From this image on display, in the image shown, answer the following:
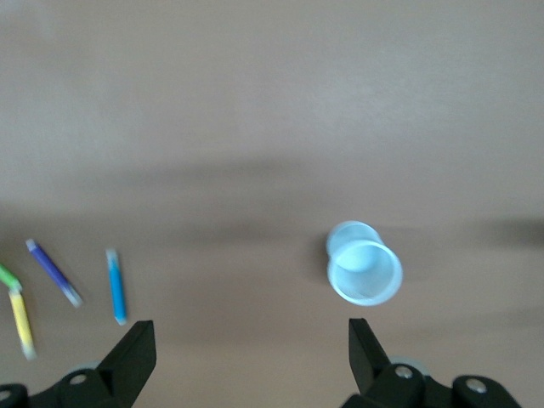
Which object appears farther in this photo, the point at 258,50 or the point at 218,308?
the point at 218,308

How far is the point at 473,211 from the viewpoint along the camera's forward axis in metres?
0.486

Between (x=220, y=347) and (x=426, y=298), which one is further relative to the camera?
(x=220, y=347)

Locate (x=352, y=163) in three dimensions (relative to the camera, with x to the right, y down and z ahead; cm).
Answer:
(11.6, -6.2, 49.0)

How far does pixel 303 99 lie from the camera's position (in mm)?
477

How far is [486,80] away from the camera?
1.461ft

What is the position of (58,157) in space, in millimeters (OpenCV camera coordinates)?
(-356, -79, 538)

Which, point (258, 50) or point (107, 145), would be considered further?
point (107, 145)

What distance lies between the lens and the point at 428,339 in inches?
21.24

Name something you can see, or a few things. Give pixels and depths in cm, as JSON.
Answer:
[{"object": "cup", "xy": [365, 274], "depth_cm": 50.2}]

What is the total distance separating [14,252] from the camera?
587 millimetres

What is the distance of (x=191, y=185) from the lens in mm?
524

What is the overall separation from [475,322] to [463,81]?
373mm

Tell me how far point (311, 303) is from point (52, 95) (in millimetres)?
534

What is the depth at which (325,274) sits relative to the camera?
0.533 meters

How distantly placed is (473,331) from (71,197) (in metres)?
0.699

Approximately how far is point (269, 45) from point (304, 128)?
0.127 metres

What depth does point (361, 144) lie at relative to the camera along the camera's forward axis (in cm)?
48.2
